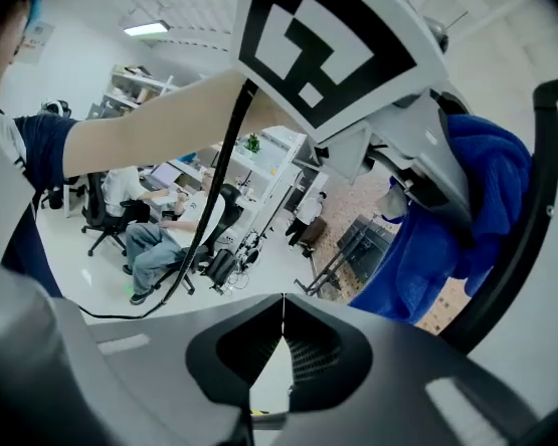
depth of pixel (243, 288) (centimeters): 177
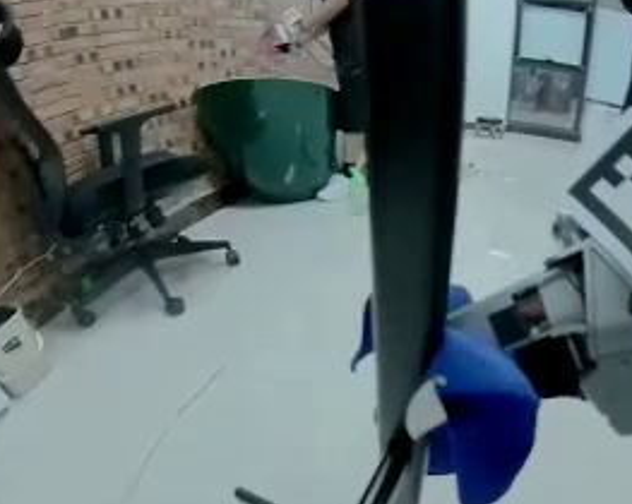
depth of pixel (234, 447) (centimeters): 62
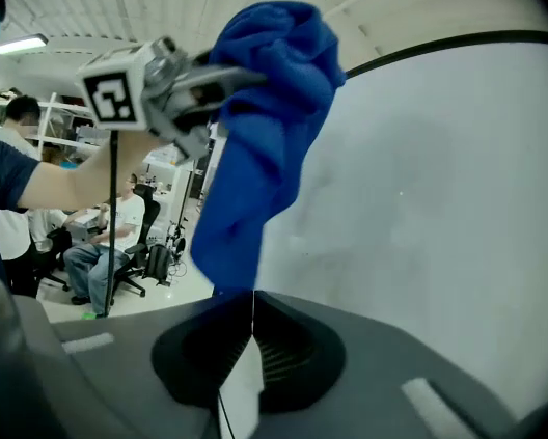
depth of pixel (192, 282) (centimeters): 172
